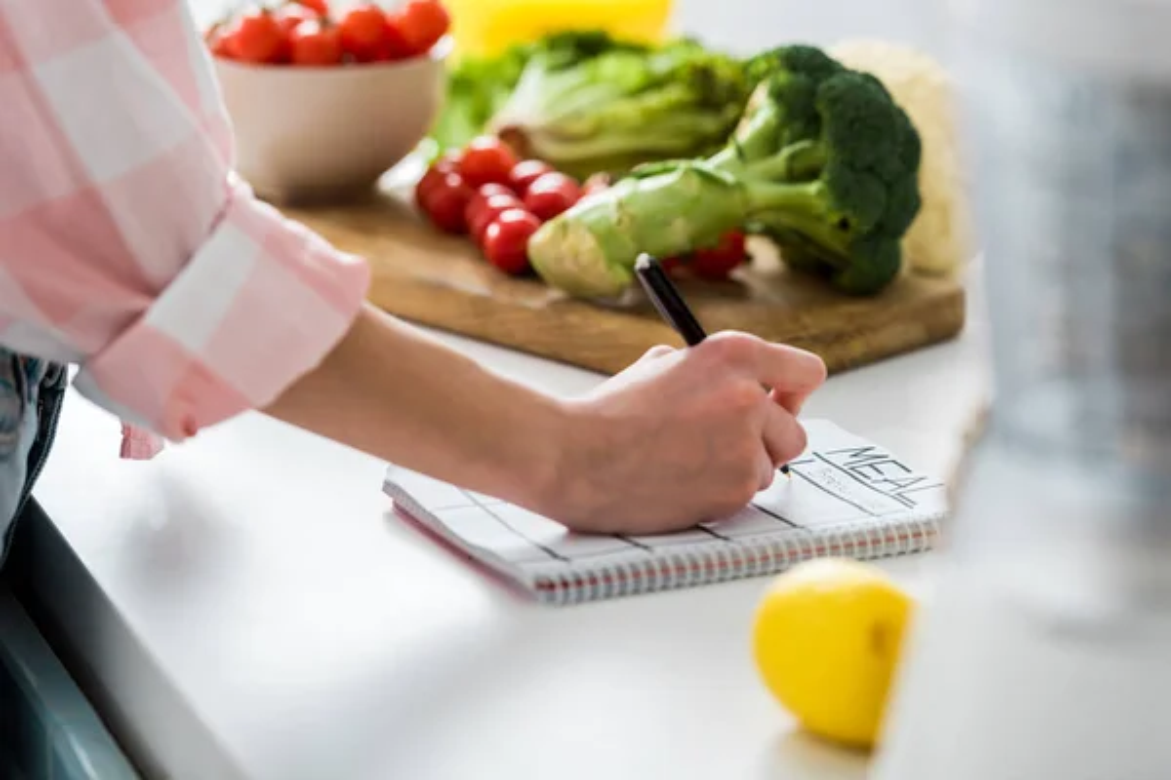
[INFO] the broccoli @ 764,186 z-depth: 158 centimeters
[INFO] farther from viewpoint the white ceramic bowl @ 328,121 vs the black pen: The white ceramic bowl
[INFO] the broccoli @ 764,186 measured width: 11 centimeters
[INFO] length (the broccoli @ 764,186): 22 centimeters
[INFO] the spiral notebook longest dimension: 24 centimeters
